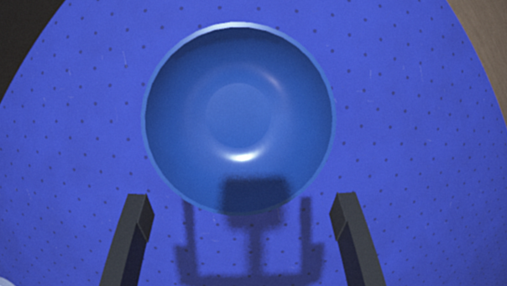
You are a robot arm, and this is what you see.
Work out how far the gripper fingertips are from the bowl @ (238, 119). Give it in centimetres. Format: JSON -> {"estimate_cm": 10.6}
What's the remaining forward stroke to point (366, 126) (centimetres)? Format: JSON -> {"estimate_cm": 10.6}
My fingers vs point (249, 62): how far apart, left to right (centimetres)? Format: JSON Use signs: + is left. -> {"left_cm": -0.7}
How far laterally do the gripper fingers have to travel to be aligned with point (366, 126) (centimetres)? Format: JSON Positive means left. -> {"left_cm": -11.2}
